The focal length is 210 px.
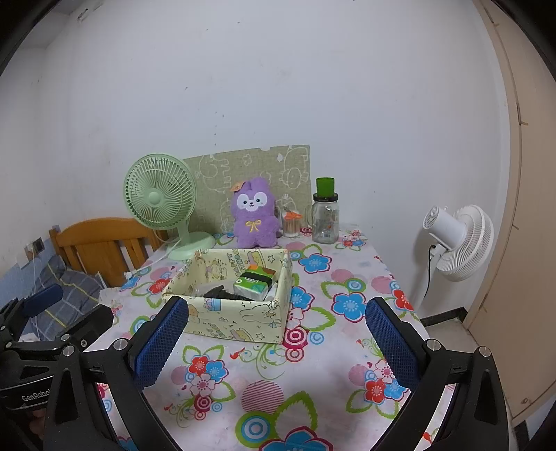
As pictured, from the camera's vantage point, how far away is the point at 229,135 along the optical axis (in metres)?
0.620

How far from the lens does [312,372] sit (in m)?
0.262

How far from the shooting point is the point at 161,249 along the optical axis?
680mm

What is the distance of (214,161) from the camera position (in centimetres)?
66.0

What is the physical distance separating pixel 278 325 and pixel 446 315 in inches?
51.83

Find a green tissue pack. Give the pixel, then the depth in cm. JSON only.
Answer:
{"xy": [253, 283], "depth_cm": 35.0}

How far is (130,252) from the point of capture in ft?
2.570

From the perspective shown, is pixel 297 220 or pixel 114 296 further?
pixel 297 220

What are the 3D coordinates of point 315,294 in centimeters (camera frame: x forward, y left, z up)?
(42.3, -8.0, -11.5)

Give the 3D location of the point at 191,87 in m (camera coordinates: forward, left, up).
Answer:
(0.541, 0.283, 0.500)

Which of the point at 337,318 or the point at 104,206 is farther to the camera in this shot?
the point at 104,206

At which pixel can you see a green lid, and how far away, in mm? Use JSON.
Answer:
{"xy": [325, 187], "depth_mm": 555}

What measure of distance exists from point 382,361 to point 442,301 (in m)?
1.047

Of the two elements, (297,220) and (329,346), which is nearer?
(329,346)

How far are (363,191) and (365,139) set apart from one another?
18.0 centimetres

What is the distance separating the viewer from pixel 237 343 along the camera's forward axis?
1.064ft

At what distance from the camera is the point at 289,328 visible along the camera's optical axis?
34.8cm

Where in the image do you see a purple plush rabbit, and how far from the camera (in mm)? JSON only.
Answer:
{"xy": [255, 213], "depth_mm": 611}

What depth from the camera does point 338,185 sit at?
680mm

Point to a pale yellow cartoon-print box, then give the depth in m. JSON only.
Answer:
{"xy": [240, 317], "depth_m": 0.292}

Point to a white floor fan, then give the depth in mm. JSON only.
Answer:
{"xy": [459, 236], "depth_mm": 521}

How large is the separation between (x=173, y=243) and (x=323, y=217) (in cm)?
49.2

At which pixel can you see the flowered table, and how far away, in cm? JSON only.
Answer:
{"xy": [327, 350], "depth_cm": 29.5}
